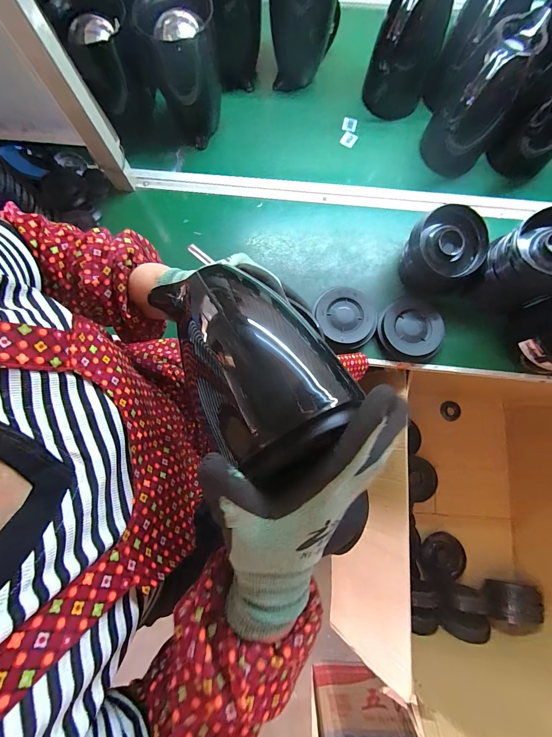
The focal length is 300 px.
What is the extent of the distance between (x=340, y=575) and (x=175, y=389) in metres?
0.570

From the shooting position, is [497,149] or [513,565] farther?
[513,565]

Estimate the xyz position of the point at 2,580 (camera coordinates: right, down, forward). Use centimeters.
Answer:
(-15.9, 12.3, 17.4)

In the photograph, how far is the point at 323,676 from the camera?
3.471 ft

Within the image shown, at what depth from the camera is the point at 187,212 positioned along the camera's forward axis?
627mm

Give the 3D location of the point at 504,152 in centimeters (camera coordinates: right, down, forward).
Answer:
(45.6, -43.1, 59.7)

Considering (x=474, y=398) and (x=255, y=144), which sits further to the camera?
(x=474, y=398)

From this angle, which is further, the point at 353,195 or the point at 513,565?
the point at 513,565

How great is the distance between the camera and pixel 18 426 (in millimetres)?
219

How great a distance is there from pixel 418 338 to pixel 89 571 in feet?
1.847

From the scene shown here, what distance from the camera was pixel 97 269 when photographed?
0.322 metres

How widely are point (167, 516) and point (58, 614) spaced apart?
0.109 meters

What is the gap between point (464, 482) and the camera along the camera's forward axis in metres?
0.911

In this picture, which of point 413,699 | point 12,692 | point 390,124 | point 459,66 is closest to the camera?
point 12,692

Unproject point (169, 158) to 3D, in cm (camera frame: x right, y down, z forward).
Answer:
(-23.0, -45.4, 64.9)

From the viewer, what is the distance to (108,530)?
23.4cm

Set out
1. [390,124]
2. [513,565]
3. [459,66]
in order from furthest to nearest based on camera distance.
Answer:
[513,565], [390,124], [459,66]

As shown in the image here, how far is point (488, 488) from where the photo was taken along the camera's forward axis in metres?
0.883

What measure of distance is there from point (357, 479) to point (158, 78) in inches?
31.88

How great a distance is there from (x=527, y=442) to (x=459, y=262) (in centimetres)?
67.4

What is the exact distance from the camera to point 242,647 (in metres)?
0.205

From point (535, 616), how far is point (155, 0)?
1491mm

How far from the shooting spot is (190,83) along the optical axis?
58.9 centimetres
